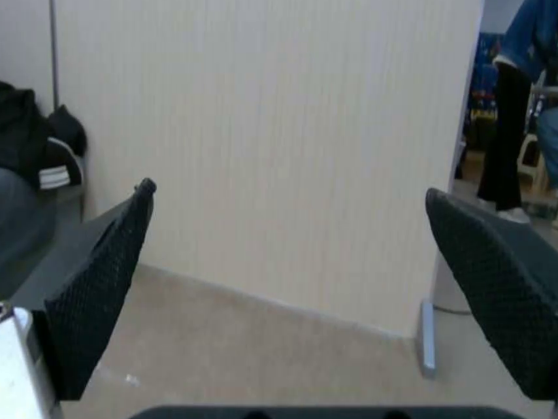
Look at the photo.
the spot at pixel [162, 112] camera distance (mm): 1014
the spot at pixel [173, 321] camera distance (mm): 896
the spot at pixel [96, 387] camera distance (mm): 682
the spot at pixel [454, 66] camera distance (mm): 843
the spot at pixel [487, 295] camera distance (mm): 93
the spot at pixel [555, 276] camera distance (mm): 80
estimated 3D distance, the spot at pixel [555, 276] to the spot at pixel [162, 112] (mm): 1065
